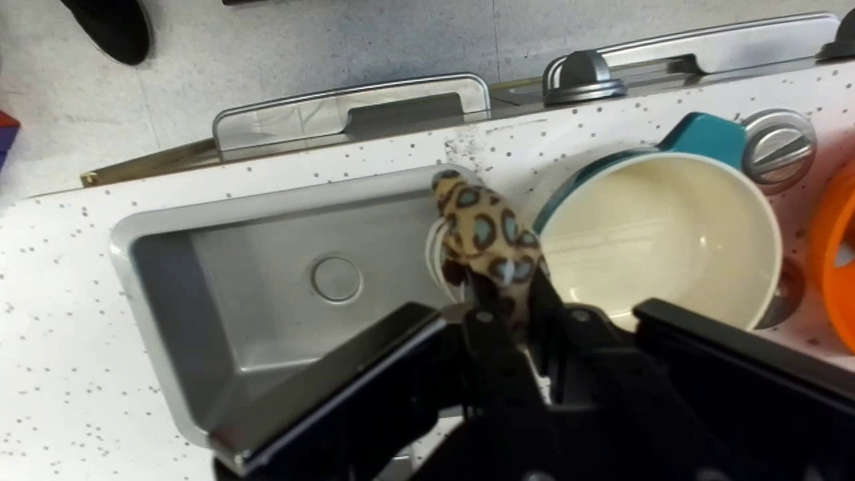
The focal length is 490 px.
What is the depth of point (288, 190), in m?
0.31
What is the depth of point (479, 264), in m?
0.15
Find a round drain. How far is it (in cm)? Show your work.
Pixel: (336, 278)
Endpoints: (314, 266), (358, 292)
Apparent span = √((358 − 314)² + (292 − 266)²) = 51 px
Actual span ≈ 4.2 cm
Depth = focal length × actual span / apparent span = 490 × 4.2 / 51 = 40.4 cm
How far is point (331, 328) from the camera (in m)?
0.42
